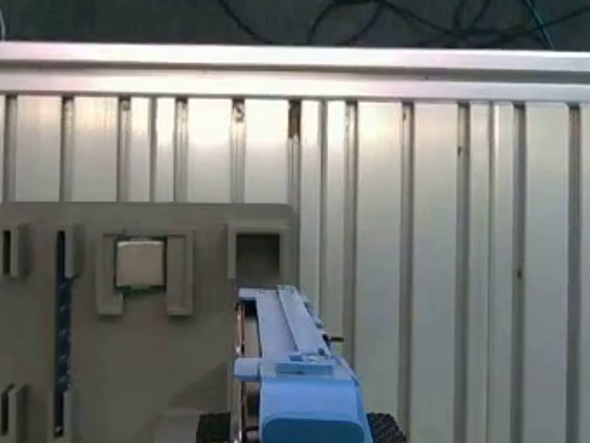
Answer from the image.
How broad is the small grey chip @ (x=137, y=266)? 0.032 meters, roughly.
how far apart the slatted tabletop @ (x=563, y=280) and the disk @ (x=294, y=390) Close to 0.419 meters.
